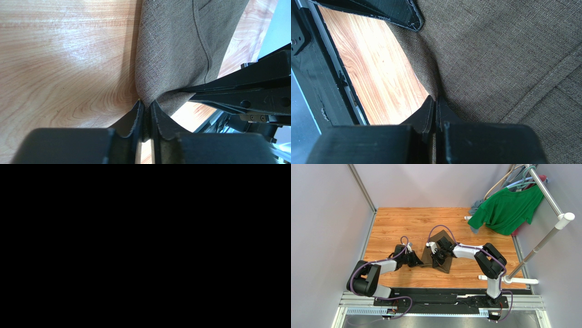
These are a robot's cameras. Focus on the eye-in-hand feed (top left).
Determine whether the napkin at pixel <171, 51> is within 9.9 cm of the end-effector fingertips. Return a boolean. True
